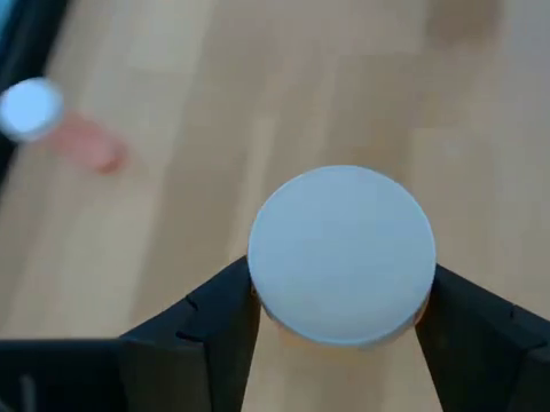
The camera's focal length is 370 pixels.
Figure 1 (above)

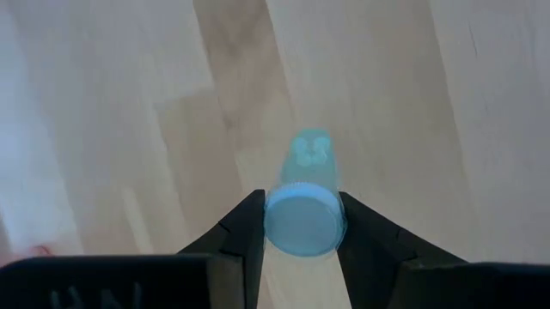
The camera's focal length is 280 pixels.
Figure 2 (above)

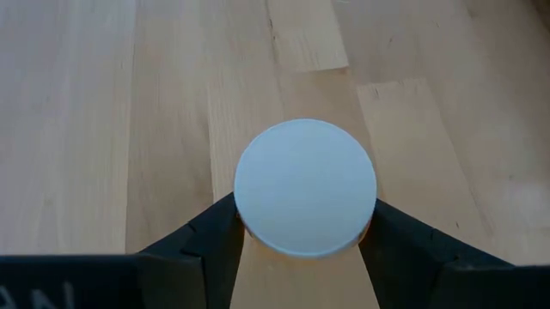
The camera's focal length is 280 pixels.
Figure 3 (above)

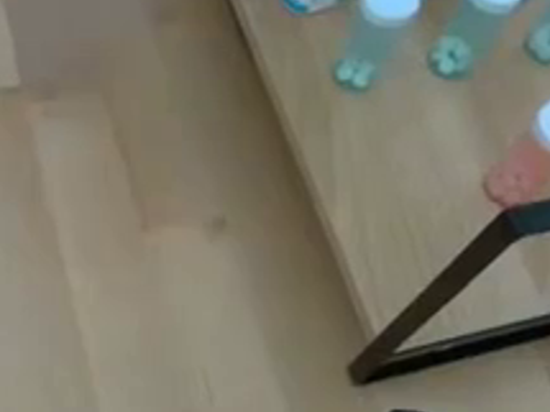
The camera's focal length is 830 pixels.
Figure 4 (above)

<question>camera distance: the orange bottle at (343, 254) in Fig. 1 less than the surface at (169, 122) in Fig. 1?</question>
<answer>yes</answer>
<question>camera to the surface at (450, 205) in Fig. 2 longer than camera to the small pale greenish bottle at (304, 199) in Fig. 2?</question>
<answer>yes</answer>
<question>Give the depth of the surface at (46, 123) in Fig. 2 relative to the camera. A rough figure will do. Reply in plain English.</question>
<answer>Judging by eye, the surface at (46, 123) in Fig. 2 is 21 cm from the camera.</answer>
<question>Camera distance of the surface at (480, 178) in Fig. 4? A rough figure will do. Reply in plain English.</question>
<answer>The z-distance from the camera to the surface at (480, 178) in Fig. 4 is 47 cm.</answer>
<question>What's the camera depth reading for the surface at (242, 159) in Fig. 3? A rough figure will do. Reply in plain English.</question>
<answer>The camera is separated from the surface at (242, 159) in Fig. 3 by 9 cm.</answer>
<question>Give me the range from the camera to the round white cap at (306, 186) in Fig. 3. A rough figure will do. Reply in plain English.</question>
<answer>The round white cap at (306, 186) in Fig. 3 is at a depth of 9 cm.</answer>
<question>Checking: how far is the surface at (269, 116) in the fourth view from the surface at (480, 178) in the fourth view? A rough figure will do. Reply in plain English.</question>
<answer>The actual distance between the surface at (269, 116) in the fourth view and the surface at (480, 178) in the fourth view is close to 13 cm.</answer>
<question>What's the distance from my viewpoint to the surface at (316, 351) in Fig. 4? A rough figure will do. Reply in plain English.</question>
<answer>The surface at (316, 351) in Fig. 4 sits 46 cm from the camera.</answer>
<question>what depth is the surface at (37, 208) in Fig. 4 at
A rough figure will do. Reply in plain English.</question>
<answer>From the lens, the surface at (37, 208) in Fig. 4 is about 46 cm away.</answer>
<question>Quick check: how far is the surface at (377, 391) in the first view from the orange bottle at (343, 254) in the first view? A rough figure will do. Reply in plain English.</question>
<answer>The real-world distance between the surface at (377, 391) in the first view and the orange bottle at (343, 254) in the first view is approximately 13 cm.</answer>
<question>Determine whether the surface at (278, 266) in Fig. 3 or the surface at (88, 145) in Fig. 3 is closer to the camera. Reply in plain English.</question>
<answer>Of the surface at (278, 266) in Fig. 3 and the surface at (88, 145) in Fig. 3, the camera is closer to the surface at (278, 266) in Fig. 3.</answer>
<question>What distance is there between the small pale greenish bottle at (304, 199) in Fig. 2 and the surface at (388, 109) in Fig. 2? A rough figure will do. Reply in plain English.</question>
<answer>The small pale greenish bottle at (304, 199) in Fig. 2 and the surface at (388, 109) in Fig. 2 are 11 cm apart.</answer>
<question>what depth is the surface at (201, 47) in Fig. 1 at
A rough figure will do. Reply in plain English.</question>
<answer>The distance from the camera to the surface at (201, 47) in Fig. 1 is 25 cm.</answer>
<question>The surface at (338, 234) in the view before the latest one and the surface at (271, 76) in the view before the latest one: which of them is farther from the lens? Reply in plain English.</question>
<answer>Of the surface at (338, 234) in the view before the latest one and the surface at (271, 76) in the view before the latest one, the one with the larger depth is the surface at (271, 76) in the view before the latest one.</answer>
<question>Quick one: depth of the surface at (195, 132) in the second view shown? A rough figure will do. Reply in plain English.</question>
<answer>Judging by eye, the surface at (195, 132) in the second view shown is 19 cm from the camera.</answer>
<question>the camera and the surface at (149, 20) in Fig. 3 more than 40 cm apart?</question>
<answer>no</answer>
